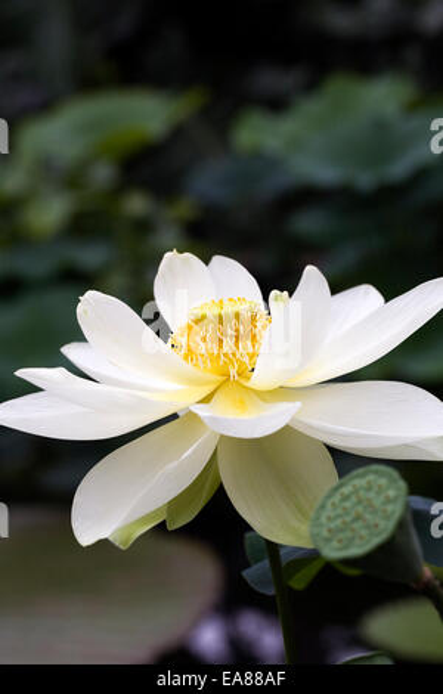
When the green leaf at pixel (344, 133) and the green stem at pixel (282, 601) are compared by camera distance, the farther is the green leaf.
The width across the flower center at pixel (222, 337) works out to 60 mm.
